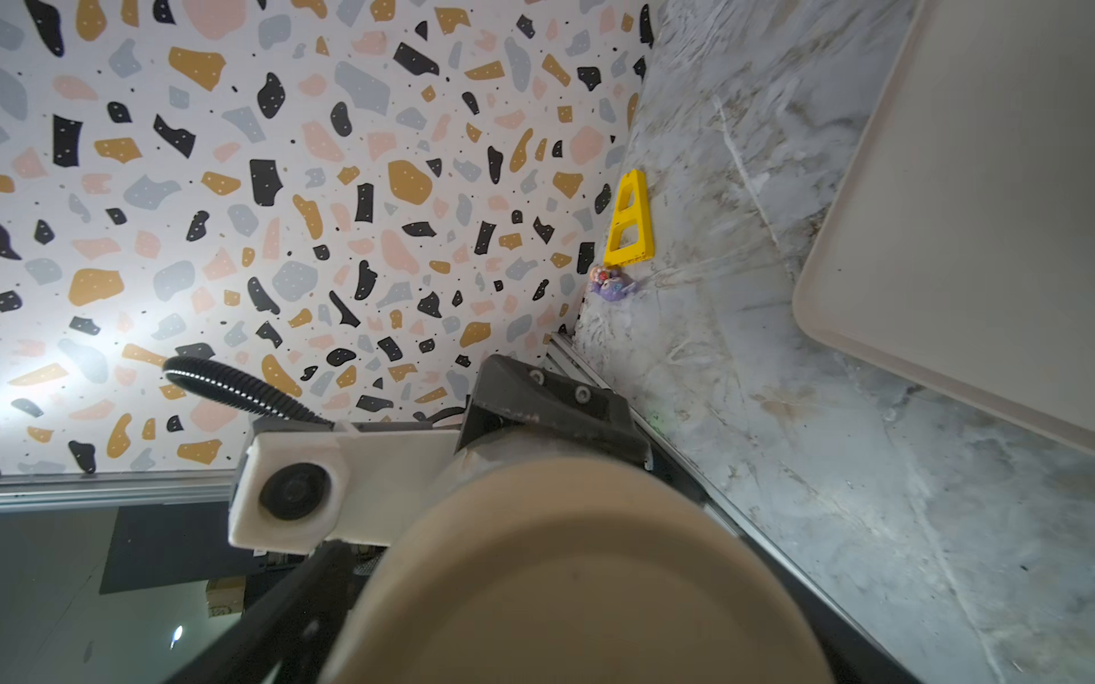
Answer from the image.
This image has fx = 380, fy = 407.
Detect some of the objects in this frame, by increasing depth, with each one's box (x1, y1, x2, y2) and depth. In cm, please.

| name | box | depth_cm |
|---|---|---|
| yellow plastic wedge | [603, 169, 654, 268] | 53.6 |
| small purple toy | [590, 265, 636, 302] | 54.1 |

